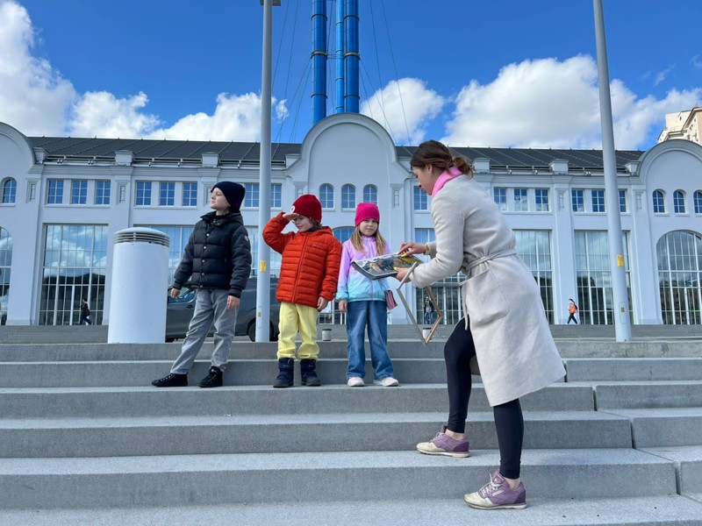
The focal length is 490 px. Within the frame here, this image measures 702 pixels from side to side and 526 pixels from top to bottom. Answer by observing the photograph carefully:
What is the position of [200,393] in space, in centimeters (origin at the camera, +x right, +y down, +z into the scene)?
(-110, 95, 362)

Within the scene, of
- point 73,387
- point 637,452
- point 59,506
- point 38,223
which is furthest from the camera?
point 38,223

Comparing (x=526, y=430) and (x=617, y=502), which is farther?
(x=526, y=430)

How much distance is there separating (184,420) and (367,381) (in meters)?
1.58

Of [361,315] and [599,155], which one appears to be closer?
[361,315]

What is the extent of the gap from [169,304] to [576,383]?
898cm

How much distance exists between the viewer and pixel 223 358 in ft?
13.4

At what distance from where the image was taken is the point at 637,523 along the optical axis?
2.48 metres

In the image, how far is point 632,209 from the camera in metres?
32.7

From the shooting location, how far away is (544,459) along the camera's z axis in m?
3.01

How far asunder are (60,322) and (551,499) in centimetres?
3215

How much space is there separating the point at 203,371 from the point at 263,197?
9.47ft

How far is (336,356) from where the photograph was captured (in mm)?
4895

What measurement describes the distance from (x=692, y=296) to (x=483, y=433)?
36786mm

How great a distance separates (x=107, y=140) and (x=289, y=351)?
1565 inches

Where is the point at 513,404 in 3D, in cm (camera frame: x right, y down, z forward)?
(85, 74, 259)

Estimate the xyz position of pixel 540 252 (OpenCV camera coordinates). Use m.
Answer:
(12.37, -0.71, 32.19)

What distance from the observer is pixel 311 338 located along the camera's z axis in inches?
162

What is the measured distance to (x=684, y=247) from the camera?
33.2 metres

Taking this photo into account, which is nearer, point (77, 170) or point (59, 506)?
point (59, 506)

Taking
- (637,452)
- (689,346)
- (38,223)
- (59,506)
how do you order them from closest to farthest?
(59,506) < (637,452) < (689,346) < (38,223)

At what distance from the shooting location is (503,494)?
2588 millimetres

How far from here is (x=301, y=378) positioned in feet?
13.5
